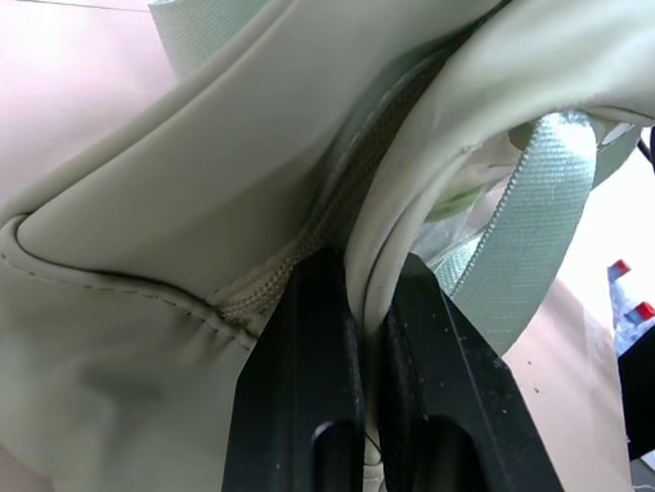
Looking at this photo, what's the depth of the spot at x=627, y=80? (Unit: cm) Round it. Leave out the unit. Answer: 8
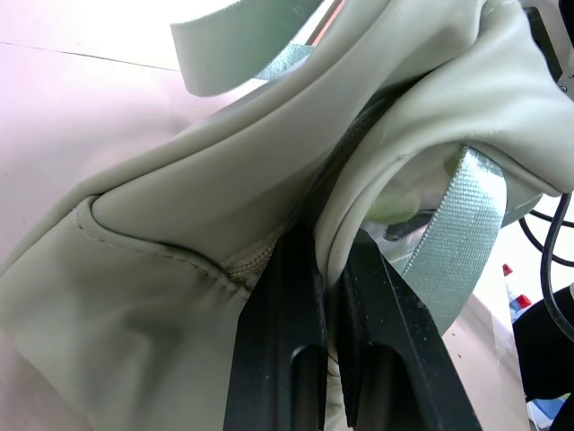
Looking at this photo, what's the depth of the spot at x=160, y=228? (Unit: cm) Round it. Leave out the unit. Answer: 8
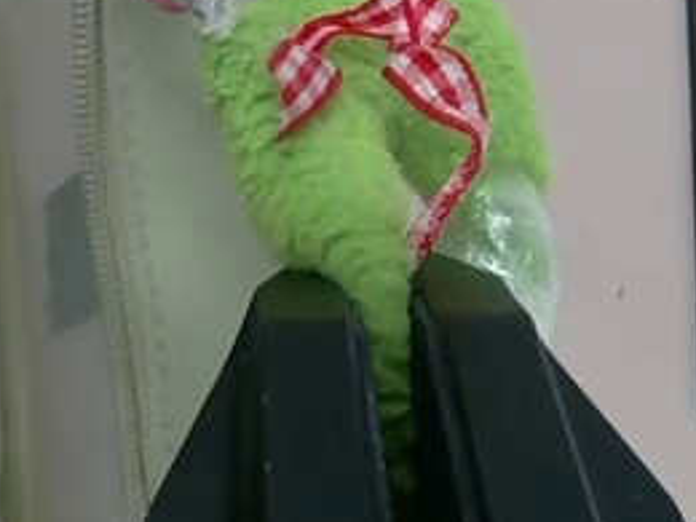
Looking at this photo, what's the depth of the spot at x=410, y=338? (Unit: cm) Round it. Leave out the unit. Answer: 9
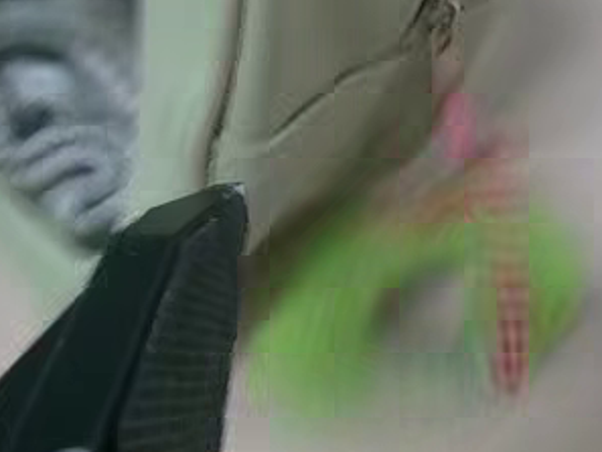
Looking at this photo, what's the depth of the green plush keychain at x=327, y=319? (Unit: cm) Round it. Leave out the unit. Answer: 19
